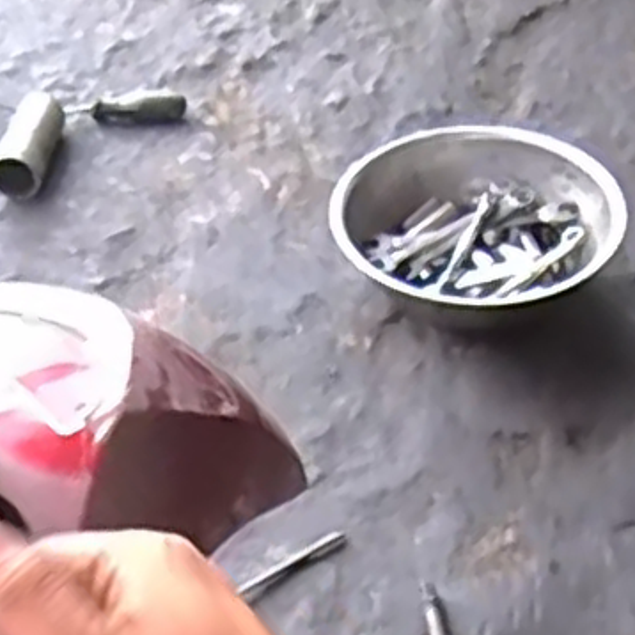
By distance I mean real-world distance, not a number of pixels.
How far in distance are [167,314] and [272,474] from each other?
431 millimetres

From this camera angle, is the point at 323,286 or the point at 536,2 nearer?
the point at 323,286

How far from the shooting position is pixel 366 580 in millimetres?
834

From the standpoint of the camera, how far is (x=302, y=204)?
114.6cm

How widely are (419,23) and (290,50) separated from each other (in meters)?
0.174

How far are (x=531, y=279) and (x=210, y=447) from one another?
51.8 centimetres

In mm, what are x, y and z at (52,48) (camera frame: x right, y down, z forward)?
(-333, -337, 1398)

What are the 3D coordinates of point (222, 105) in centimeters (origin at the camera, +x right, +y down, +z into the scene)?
(-11.1, -24.8, 129.6)

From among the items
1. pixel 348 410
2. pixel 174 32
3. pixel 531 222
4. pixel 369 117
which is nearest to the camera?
pixel 348 410

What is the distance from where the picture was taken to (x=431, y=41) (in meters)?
1.374

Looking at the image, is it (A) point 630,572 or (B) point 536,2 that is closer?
(A) point 630,572

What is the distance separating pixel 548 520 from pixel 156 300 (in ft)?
1.424

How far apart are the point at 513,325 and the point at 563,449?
0.153 meters

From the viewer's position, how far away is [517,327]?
3.319ft

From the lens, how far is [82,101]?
50.95 inches

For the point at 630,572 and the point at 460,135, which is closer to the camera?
the point at 630,572

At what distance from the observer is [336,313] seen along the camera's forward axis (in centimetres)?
103.9

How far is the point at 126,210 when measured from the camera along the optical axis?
1.157 metres

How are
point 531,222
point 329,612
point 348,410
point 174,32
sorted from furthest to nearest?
point 174,32
point 531,222
point 348,410
point 329,612

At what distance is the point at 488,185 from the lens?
3.570 feet

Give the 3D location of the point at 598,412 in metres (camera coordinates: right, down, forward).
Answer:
(0.241, 0.082, 0.924)

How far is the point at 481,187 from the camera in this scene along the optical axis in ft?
3.584

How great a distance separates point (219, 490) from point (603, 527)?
417 millimetres
